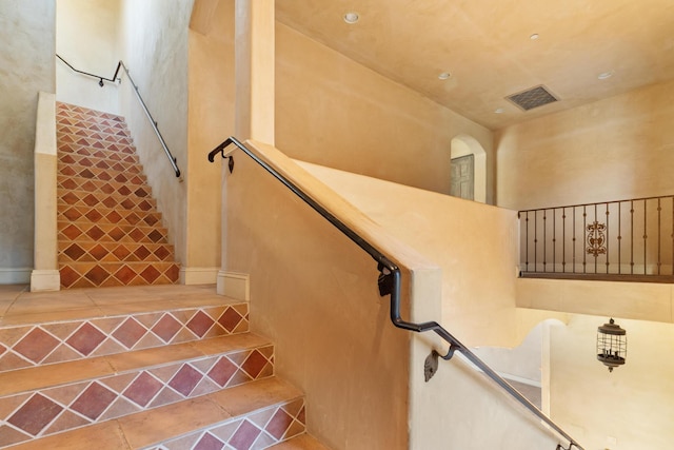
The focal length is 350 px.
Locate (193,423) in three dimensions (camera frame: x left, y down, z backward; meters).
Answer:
(0.57, 0.79, -1.41)

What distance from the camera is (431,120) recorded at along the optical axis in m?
5.91

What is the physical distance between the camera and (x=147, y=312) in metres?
1.84

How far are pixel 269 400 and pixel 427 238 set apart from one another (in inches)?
89.6

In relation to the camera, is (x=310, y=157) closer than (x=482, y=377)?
No

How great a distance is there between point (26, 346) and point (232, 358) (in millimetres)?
863

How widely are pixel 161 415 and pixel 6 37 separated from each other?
4.27 metres

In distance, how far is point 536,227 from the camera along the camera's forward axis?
631 centimetres

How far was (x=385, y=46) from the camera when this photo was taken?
4.52 m

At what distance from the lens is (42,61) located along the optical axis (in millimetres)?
3705

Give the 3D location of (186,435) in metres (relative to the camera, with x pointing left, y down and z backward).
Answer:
(0.57, 0.80, -1.34)

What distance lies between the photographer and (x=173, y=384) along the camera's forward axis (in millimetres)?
1588

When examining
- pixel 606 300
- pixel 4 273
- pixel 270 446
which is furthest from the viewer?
pixel 606 300

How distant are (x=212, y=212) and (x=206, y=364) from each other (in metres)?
1.91

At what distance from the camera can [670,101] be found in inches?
199

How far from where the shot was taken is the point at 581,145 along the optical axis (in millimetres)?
5840

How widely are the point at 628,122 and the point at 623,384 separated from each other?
395 centimetres

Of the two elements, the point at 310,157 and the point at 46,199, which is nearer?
the point at 46,199

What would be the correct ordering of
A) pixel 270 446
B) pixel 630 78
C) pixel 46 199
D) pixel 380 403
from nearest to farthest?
1. pixel 380 403
2. pixel 270 446
3. pixel 46 199
4. pixel 630 78

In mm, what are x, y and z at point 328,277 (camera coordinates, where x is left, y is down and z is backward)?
(40, 236, -1585)

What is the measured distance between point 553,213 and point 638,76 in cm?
218

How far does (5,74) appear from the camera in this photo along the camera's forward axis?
3.50 metres

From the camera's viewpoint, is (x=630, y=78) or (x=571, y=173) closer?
(x=630, y=78)
